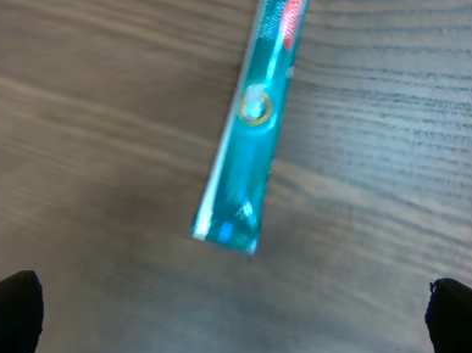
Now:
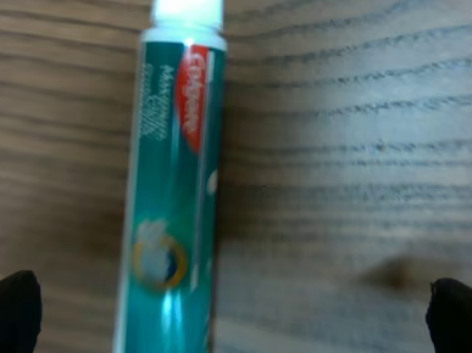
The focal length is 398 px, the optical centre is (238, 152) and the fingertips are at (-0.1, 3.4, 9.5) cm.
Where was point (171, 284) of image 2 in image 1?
[260, 121]
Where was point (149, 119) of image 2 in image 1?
[264, 29]
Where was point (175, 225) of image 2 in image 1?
[270, 87]
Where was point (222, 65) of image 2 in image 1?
[306, 8]
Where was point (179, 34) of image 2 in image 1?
out of view
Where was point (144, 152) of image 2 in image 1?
[258, 45]
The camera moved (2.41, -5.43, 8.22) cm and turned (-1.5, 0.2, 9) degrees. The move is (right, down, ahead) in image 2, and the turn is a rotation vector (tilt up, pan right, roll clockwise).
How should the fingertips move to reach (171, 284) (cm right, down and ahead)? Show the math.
Match in image 1: (260, 121)
Lens distortion: small
Without the rotation = (260, 121) rotated by (1.5, -0.2, -9) degrees = (253, 108)
Disparity in y = 108 − 284 = -176 px
Pixels from centre = 108 − 152 = -44 px
Depth = (focal length × move down − pixels from centre × move ahead) ÷ disparity = (398 × (-5.43) − (-44) × 8.22) ÷ (-176) = (-2161.14 − (-361.68)) ÷ (-176) = -1799.46 ÷ (-176) = 10.2 cm
Right of the camera = (x − centre x) × depth ÷ focal length = (171 − 238) × 10.2 ÷ 398 = -1.7 cm
Down from the camera = (y − centre y) × depth ÷ focal length = (284 − 152) × 10.2 ÷ 398 = 3.4 cm
Offset = (right, down, depth) − fingertips = (-1.7, 3.4, 10.2) − (-0.1, 3.4, 9.5) = (-1.6, 0.0, 0.7) cm
Is that point where the fingertips would close? maybe
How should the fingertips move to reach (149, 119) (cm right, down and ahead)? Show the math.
Match in image 1: (264, 29)
Lens distortion: small
Without the rotation = (264, 29) rotated by (1.5, -0.2, -9) degrees = (242, 15)
Disparity in y = 15 − 119 = -104 px
Pixels from centre = 15 − 152 = -137 px
Depth = (focal length × move down − pixels from centre × move ahead) ÷ disparity = (398 × (-5.43) − (-137) × 8.22) ÷ (-104) = (-2161.14 − (-1126.14)) ÷ (-104) = -1035 ÷ (-104) = 10.0 cm
Right of the camera = (x − centre x) × depth ÷ focal length = (149 − 238) × 10.0 ÷ 398 = -2.2 cm
Down from the camera = (y − centre y) × depth ÷ focal length = (119 − 152) × 10.0 ÷ 398 = -0.8 cm
Offset = (right, down, depth) − fingertips = (-2.2, -0.8, 10.0) − (-0.1, 3.4, 9.5) = (-2.1, -4.2, 0.5) cm
Is that point where the fingertips would close? no
